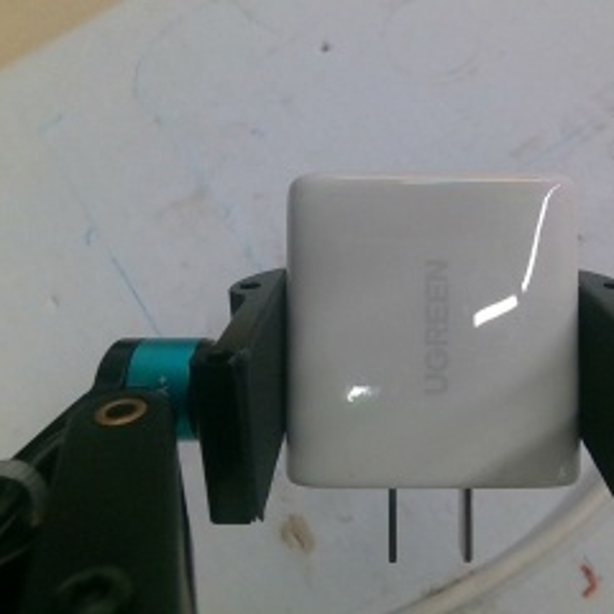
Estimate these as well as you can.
estimated width of the white UGREEN charger at (433,267): 5 centimetres
